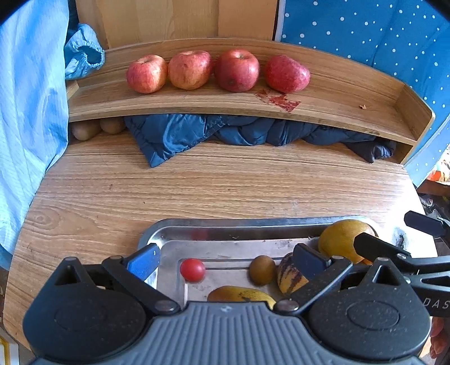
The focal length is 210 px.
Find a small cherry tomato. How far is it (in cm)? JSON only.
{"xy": [193, 269], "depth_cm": 19.4}
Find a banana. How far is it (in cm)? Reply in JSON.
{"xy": [242, 294], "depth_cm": 16.0}
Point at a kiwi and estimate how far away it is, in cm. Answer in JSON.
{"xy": [262, 269], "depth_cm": 19.3}
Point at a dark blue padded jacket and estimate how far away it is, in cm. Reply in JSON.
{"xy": [225, 132], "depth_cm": 30.2}
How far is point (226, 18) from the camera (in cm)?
24.1
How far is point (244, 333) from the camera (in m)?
0.049
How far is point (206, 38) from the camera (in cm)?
26.3
